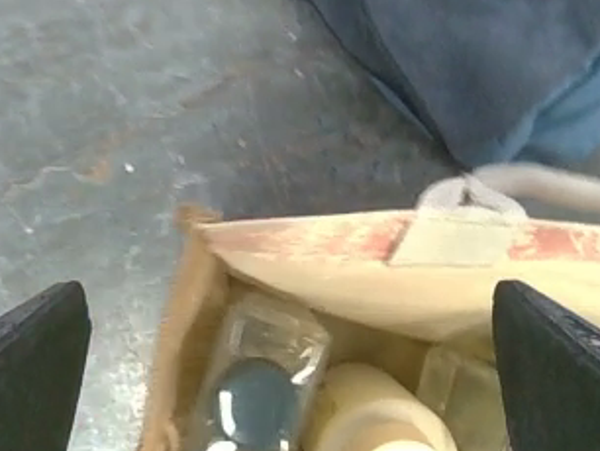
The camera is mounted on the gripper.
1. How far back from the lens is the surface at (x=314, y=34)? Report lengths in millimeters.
492
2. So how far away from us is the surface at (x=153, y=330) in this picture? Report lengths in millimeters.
480
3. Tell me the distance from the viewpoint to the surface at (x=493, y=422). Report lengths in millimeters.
351
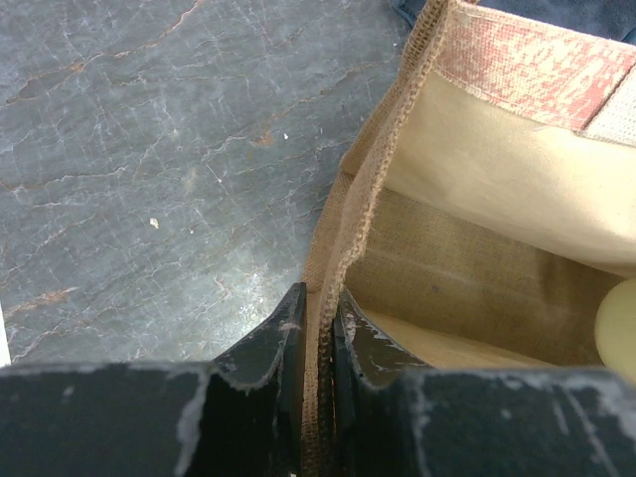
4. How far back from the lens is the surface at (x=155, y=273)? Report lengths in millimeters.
354
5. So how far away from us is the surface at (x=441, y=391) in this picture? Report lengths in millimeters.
32
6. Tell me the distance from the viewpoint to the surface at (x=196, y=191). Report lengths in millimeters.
355
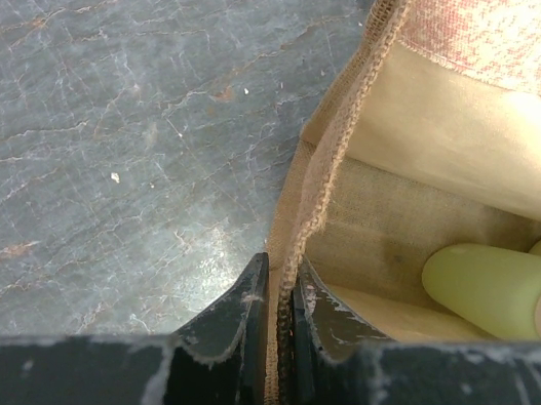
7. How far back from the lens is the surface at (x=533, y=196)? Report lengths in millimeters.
243
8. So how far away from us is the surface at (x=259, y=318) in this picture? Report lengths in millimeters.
93
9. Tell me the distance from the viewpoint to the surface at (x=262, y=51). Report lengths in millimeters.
371
